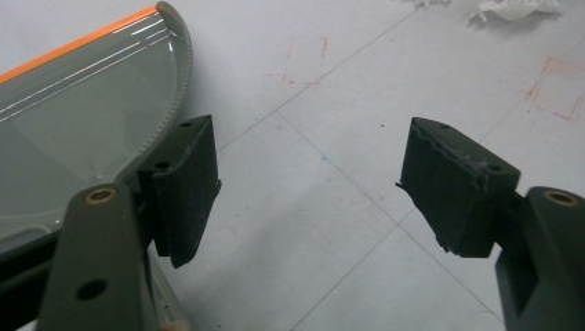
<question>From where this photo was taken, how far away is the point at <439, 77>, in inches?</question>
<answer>7.1 inches</answer>
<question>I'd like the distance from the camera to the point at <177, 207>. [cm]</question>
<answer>7.6 centimeters</answer>
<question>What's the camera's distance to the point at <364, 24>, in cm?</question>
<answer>20.4 centimeters</answer>
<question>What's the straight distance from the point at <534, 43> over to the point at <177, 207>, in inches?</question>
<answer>9.2 inches</answer>
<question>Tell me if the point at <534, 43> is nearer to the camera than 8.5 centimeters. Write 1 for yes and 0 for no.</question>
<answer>0</answer>
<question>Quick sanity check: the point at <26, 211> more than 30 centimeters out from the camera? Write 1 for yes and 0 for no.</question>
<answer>0</answer>
